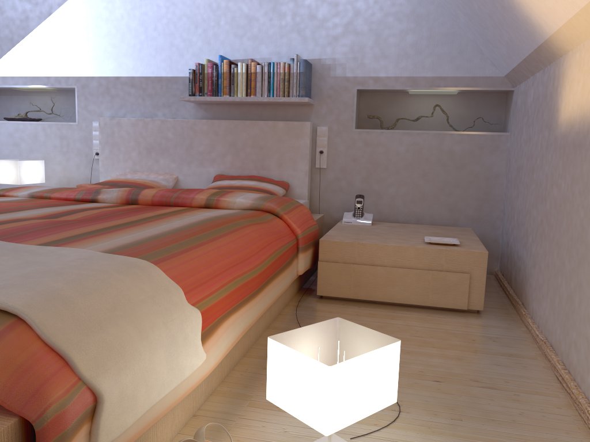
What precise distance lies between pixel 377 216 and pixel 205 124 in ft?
4.59

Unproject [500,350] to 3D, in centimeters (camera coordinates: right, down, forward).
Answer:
(86, 54, 213)

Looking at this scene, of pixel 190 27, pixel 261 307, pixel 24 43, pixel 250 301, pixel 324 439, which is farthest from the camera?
pixel 24 43

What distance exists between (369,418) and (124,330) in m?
0.84

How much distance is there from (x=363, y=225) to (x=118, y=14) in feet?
7.99

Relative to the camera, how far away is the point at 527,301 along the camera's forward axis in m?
2.54

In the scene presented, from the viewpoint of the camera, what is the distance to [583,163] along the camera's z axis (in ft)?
5.98

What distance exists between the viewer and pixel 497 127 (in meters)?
3.61

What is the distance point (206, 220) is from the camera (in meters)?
2.15

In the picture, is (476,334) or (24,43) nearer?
(476,334)

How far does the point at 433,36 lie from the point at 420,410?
101 inches

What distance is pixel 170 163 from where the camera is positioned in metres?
3.79

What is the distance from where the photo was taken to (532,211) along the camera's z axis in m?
2.57

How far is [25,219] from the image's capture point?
2038 mm

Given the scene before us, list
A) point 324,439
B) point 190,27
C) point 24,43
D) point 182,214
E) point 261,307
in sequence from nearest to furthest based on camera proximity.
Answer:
point 324,439 < point 261,307 < point 182,214 < point 190,27 < point 24,43

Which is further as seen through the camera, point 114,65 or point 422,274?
point 114,65

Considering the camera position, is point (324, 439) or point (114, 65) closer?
point (324, 439)

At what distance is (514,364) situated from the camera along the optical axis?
2001mm

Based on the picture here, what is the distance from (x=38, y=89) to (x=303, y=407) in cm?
397

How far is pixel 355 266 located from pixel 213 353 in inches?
53.5

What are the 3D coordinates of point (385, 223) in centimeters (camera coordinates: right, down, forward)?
(61, 2, 343)

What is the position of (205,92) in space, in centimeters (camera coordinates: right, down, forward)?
(-62, -90, 358)

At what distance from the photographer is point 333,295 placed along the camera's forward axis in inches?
108
